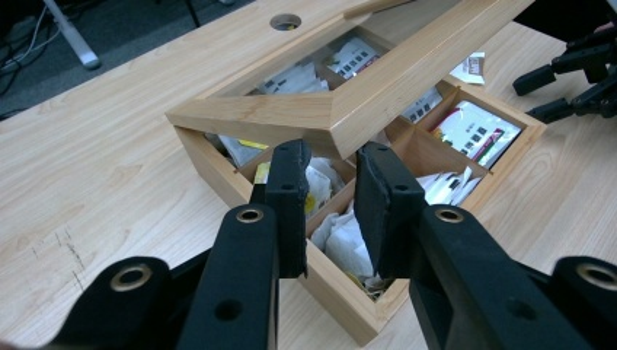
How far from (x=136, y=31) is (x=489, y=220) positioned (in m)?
1.89

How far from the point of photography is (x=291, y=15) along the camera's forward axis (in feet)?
1.66

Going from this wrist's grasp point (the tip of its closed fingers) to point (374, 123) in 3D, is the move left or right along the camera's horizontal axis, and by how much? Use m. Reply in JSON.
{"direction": "right", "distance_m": 0.018}

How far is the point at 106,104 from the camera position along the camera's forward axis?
1.299 ft

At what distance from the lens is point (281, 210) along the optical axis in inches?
3.17

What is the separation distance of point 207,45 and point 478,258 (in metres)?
0.49

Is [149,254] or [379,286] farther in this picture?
[149,254]

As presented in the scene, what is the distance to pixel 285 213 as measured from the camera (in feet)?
0.27

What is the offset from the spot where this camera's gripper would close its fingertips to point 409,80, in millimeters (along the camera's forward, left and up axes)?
(32, -36, 45)

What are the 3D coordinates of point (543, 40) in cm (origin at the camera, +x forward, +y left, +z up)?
(46.0, -34.4, 19.8)

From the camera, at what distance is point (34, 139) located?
364 millimetres

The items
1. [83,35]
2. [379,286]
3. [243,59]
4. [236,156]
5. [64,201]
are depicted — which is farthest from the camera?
[83,35]

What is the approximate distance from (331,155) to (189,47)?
419 millimetres

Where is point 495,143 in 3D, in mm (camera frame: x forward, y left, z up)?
(275, -163, 28)

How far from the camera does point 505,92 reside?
0.40 metres

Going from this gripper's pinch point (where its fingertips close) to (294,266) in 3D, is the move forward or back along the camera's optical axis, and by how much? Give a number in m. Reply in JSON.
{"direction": "back", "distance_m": 0.026}

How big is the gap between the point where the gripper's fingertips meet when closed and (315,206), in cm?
14.1

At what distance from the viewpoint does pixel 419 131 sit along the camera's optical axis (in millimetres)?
265

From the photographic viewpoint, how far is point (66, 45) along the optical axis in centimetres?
156.5

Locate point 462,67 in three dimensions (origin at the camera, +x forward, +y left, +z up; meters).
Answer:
(0.416, -0.203, 0.142)

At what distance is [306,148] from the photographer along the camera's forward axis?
0.12m

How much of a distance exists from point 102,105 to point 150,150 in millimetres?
111

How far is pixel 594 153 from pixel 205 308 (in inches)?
17.44

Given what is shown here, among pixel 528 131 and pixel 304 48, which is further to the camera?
pixel 304 48

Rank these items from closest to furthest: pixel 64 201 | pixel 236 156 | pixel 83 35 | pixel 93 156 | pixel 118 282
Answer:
pixel 118 282 < pixel 236 156 < pixel 64 201 < pixel 93 156 < pixel 83 35

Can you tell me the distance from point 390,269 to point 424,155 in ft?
0.68

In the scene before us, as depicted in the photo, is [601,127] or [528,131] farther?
[601,127]
